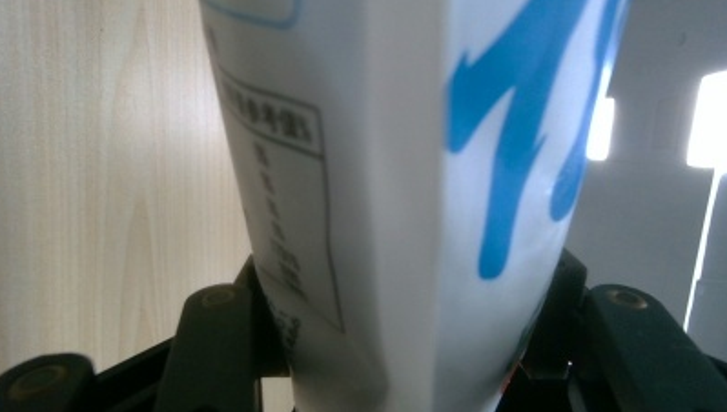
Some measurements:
camera depth of the carton at x=385, y=166 (cm) = 4.7
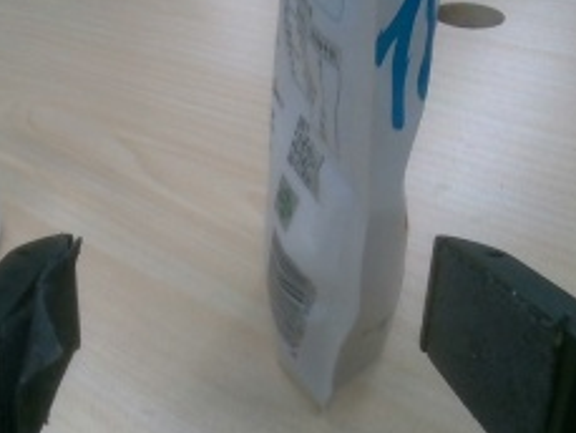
camera depth of the bag at x=348, y=157 (cm) = 12.7
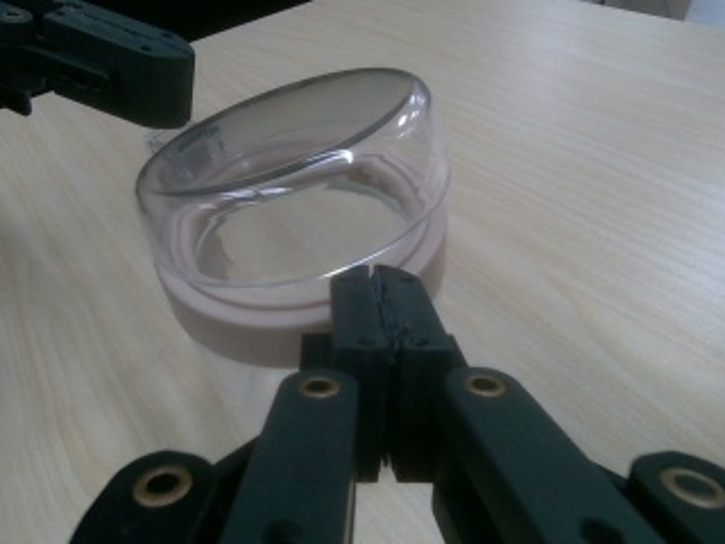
camera depth of the point at x=223, y=402 (cm) = 19.7
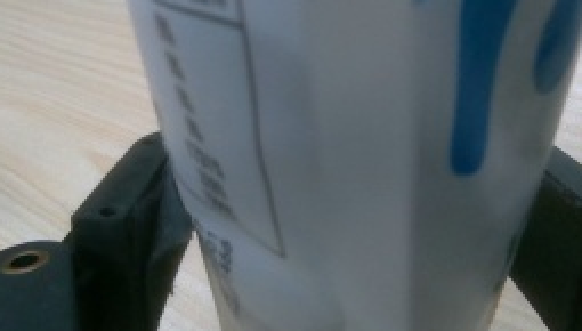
camera depth of the point at x=35, y=142 (cm) = 20.2
